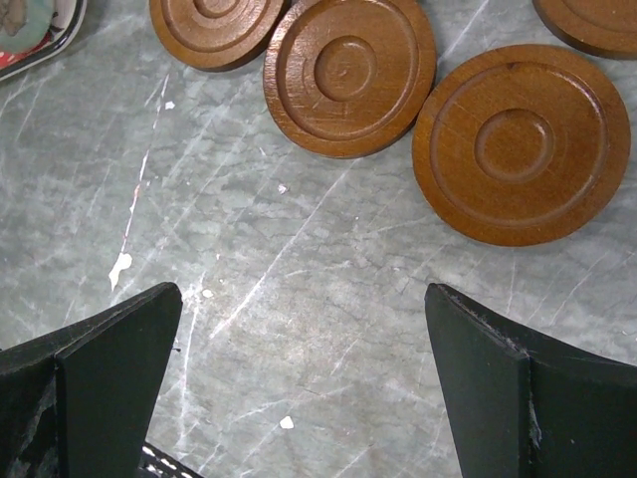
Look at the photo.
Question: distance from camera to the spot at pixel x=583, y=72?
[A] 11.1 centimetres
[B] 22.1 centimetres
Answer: B

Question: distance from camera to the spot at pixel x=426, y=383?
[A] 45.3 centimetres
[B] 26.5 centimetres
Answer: B

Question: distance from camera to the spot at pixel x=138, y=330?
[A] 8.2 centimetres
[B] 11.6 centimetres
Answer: B

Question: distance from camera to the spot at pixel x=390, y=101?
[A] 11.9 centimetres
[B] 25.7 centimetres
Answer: B

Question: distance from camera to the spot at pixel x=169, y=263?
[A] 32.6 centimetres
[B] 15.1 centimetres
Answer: A

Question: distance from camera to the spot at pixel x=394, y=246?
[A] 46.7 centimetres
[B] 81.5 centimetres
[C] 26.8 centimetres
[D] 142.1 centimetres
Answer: C

